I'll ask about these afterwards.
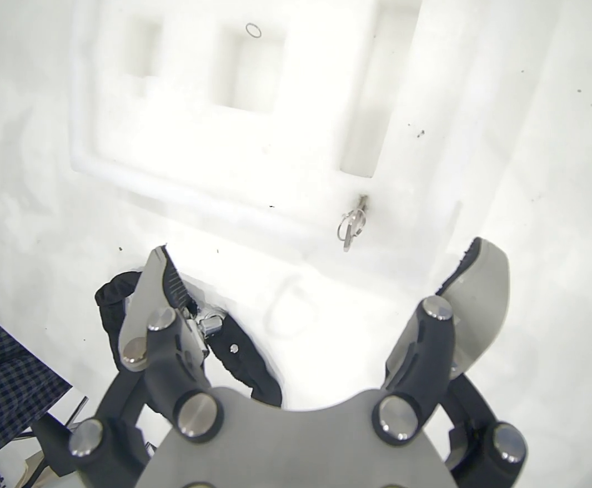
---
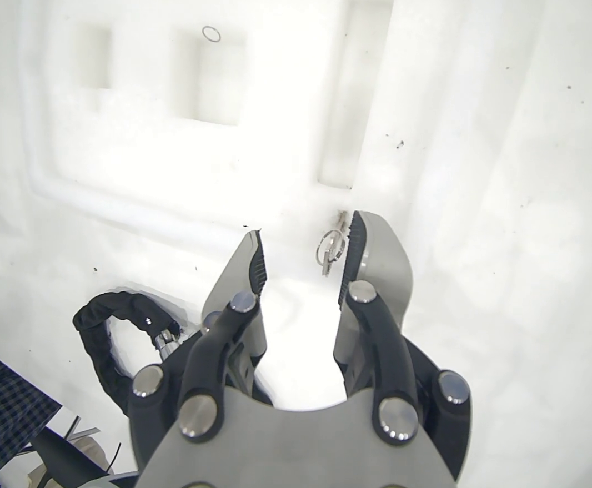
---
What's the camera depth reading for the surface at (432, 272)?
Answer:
17.5 cm
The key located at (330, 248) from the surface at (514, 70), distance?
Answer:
13.9 cm
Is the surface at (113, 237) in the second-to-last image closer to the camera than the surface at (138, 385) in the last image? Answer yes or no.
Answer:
no
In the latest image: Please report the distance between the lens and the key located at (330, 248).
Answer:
14.6 cm
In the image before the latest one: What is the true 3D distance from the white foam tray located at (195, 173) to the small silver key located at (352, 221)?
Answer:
11.9 cm
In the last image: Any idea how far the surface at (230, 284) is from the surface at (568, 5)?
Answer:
21.4 cm
